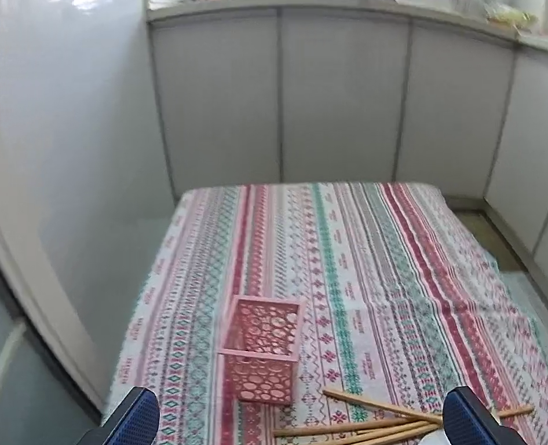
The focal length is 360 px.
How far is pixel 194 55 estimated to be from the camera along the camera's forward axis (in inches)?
40.87

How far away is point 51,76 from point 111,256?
45.0 cm

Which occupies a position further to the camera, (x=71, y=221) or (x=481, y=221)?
(x=481, y=221)

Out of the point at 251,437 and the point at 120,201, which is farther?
the point at 120,201

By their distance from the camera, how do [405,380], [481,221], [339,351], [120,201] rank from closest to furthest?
[405,380] < [339,351] < [120,201] < [481,221]

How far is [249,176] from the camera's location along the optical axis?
1.274 m

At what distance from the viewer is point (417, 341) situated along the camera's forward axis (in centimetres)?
43.7

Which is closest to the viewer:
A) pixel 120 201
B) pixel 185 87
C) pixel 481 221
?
pixel 120 201

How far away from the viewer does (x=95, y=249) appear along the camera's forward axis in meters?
0.720

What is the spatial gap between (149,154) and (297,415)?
936mm

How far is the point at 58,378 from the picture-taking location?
382mm

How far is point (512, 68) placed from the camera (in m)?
0.982

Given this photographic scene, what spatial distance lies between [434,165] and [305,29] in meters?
0.670

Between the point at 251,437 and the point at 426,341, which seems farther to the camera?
the point at 426,341

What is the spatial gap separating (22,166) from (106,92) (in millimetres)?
364

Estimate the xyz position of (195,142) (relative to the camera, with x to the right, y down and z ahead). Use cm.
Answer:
(-27.3, -28.6, 120.3)

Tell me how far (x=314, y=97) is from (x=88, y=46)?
711mm

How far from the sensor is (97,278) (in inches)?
28.32

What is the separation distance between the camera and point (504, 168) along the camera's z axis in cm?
112.6

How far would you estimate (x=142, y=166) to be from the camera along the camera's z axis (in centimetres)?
101.3

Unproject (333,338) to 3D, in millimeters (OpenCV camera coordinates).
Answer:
(79, 153, 448)

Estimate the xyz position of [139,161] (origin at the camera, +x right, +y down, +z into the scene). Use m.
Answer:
(-0.396, -0.192, 0.999)

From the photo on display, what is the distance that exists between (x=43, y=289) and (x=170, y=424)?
0.222 m
